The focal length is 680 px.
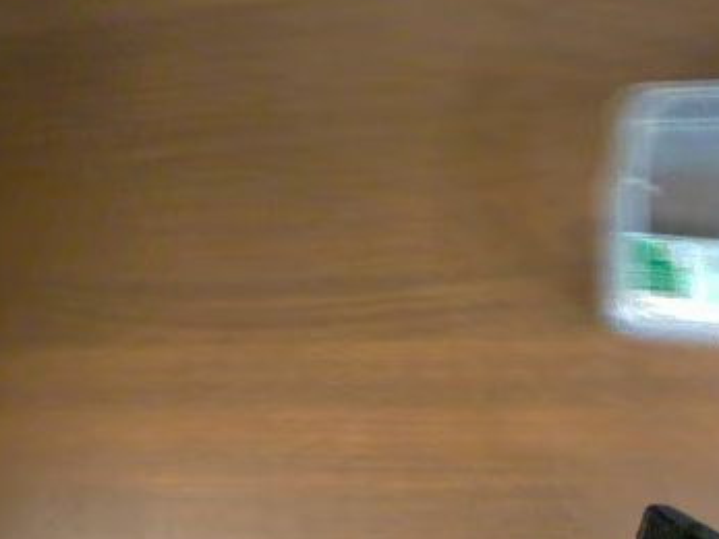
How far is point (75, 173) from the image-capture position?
1.737 feet

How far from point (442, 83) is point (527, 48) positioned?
6.5cm

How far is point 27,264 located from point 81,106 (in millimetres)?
137

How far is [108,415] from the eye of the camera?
473 millimetres

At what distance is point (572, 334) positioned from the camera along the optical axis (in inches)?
17.57

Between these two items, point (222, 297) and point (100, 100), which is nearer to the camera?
point (222, 297)

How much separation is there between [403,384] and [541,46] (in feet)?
0.86

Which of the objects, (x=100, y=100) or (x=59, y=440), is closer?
(x=59, y=440)

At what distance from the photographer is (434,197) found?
484 mm

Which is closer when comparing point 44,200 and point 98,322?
point 98,322

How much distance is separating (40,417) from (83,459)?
4.9 centimetres

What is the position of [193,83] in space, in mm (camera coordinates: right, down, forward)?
(-133, -147, 535)

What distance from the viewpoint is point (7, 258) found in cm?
51.8

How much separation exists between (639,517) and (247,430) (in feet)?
0.84

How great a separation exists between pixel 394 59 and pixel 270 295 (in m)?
0.20

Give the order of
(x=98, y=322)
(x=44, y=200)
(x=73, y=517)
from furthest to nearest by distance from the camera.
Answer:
(x=44, y=200)
(x=98, y=322)
(x=73, y=517)

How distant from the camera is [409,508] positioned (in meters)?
0.43

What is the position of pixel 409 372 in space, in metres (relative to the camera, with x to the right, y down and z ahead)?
(0.033, 0.069, 0.454)

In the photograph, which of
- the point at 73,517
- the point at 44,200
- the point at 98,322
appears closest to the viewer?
the point at 73,517

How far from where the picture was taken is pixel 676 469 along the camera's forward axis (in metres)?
0.42

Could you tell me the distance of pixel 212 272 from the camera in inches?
19.33

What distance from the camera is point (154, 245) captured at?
503mm

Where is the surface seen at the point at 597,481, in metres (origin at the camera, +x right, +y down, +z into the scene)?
(0.147, 0.132, 0.421)
